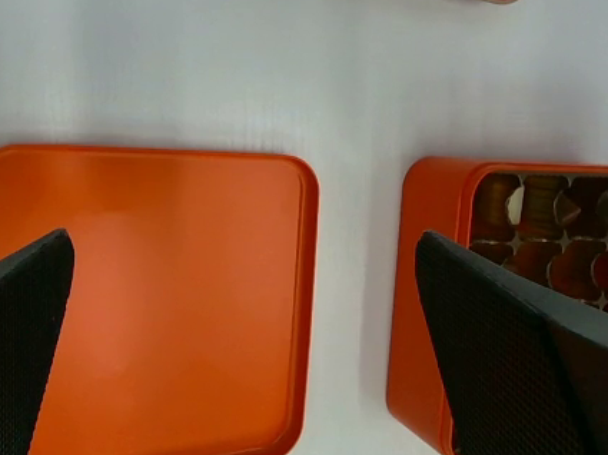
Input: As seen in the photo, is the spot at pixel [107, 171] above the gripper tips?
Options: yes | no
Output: yes
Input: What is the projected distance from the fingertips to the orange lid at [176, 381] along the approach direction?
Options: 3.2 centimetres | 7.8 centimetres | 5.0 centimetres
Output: 3.2 centimetres
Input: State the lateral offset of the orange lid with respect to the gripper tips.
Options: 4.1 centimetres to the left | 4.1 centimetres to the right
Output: 4.1 centimetres to the left
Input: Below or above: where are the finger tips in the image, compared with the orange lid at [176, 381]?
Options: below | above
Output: above
